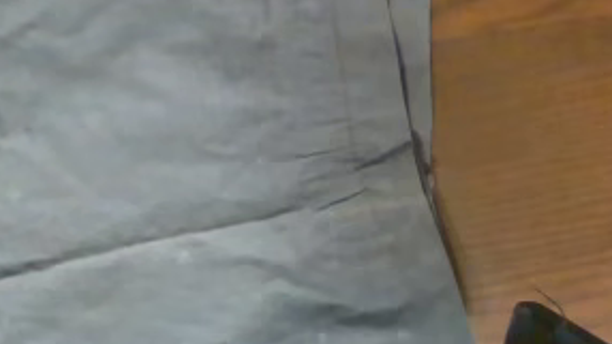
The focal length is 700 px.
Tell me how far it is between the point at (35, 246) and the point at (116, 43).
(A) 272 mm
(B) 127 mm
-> B
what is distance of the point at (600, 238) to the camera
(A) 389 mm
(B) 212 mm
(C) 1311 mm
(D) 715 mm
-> A
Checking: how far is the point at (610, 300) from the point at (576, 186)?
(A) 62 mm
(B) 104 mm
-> A
